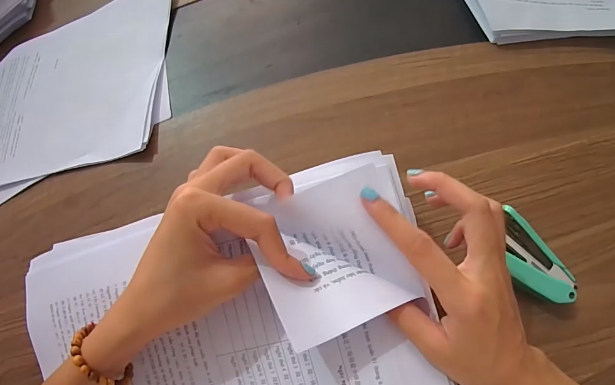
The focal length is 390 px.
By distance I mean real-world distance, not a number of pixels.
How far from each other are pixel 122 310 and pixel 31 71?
396 mm

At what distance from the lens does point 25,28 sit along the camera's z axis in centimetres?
42.5

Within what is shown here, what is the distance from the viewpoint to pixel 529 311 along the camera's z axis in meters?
0.259

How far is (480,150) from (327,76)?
0.145 meters

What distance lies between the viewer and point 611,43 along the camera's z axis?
0.319 m

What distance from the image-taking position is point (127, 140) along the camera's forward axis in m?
0.327

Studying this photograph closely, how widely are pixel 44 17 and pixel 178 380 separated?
1.727 ft

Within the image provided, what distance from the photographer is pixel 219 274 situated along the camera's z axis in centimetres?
19.4

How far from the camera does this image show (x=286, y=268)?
203 millimetres

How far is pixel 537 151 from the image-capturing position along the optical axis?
0.963 feet

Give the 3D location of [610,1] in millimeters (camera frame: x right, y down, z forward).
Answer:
(351, -251, 320)

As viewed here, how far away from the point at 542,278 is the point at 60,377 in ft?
1.108

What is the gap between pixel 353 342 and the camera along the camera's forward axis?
214mm

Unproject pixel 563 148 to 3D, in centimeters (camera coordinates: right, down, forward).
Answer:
(22.5, -4.7, 29.1)

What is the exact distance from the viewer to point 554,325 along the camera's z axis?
9.79 inches

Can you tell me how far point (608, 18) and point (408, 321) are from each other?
0.410 m

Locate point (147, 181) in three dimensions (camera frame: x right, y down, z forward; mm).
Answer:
(-141, -12, 324)
